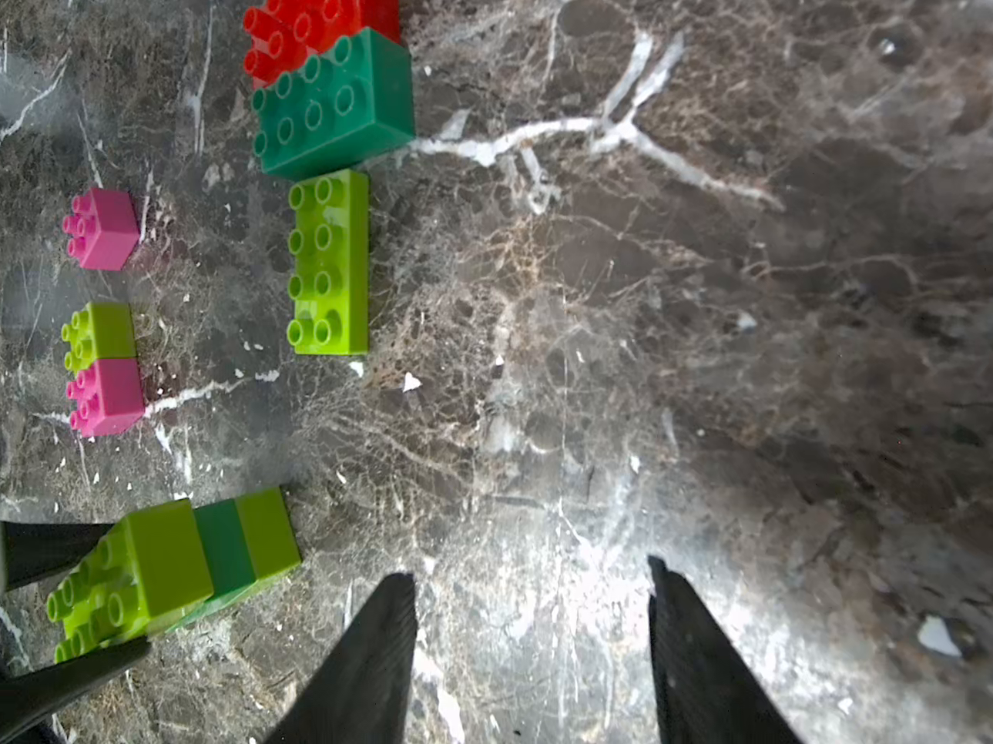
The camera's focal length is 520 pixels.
Which of the long lime green brick seen at (140, 583) or the small pink cube seen at (98, 223) could the wrist camera touch with a shorter straight move?
Options: the small pink cube | the long lime green brick
the long lime green brick
Would a gripper entering from the left border of the photo reach the small pink cube seen at (98, 223) sooner than one entering from the right border?
Options: yes | no
yes
To slide the small pink cube seen at (98, 223) toward the centre of the photo, which side of it should I push, left or right?
Options: right | left
left
